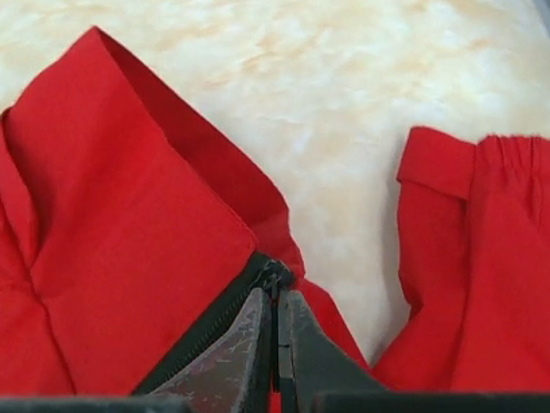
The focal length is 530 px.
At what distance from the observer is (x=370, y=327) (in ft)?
1.134

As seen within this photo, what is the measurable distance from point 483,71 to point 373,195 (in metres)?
0.139

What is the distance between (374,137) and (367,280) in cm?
11.1

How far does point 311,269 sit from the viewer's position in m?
0.363

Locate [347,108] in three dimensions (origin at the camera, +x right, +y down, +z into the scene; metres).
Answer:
(0.056, -0.075, 0.410)

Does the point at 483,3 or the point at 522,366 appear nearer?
the point at 522,366

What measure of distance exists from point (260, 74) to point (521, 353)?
0.279 metres

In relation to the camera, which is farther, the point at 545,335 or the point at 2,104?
the point at 2,104

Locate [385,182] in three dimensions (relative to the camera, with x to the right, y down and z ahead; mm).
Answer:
(81, -17, 384)

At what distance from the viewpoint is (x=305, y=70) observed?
426mm

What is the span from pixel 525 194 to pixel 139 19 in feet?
1.116

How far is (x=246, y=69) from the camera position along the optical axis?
43.1 centimetres

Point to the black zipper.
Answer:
[206,332]

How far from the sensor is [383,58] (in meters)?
0.425

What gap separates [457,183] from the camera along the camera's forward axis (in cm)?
35.5

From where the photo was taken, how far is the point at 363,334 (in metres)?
0.344

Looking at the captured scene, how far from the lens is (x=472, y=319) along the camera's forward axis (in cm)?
30.6

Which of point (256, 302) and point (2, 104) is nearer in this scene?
point (256, 302)
